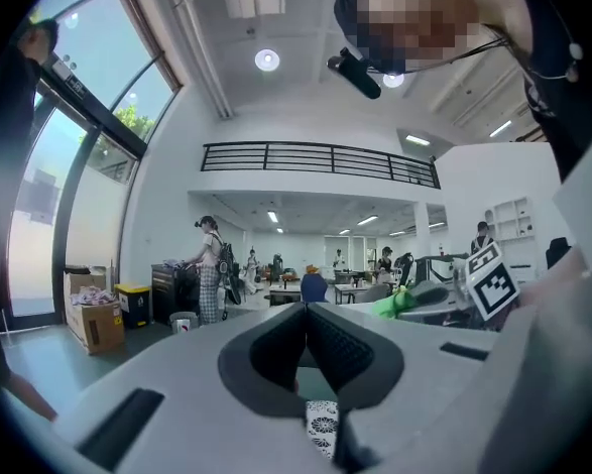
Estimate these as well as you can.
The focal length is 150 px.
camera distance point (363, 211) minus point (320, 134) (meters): 1.16
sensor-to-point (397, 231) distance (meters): 5.44
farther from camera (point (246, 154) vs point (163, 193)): point (246, 154)
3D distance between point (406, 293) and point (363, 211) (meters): 4.56
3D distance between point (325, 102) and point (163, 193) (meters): 4.36
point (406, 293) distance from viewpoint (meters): 0.22
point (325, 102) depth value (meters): 3.20
